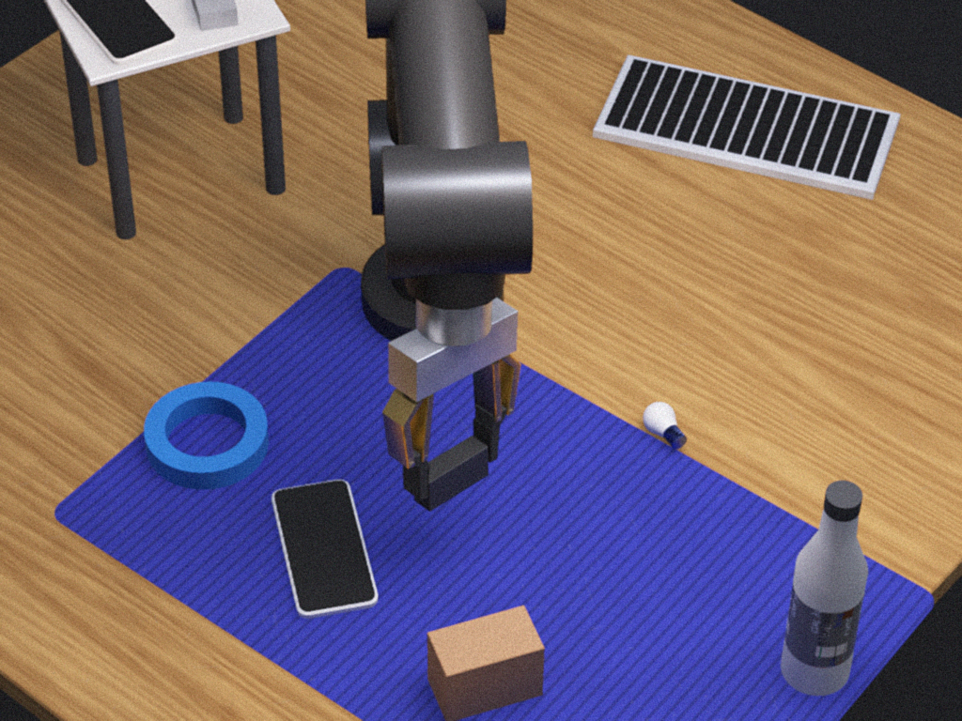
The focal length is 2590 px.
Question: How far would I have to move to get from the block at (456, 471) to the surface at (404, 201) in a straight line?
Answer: Around 30 centimeters.

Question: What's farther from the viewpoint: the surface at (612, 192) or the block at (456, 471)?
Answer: The surface at (612, 192).

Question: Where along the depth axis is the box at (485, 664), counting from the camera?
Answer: Around 217 centimeters.

